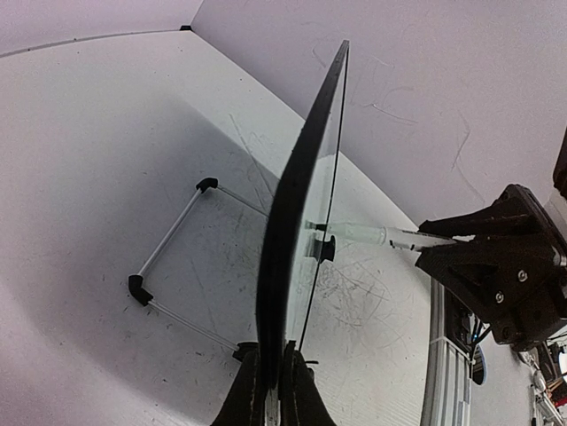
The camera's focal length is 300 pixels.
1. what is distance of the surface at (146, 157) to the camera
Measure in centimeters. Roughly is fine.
Somewhere near 30 centimeters.
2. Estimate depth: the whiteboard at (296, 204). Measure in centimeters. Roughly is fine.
Depth: 5 centimeters.
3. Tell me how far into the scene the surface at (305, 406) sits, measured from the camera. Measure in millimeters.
Roughly 60 millimeters from the viewpoint.
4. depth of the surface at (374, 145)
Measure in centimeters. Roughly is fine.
Its depth is about 58 centimeters.
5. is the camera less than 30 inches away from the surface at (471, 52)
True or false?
true
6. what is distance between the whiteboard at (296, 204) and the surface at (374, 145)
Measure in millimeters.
Roughly 578 millimeters.
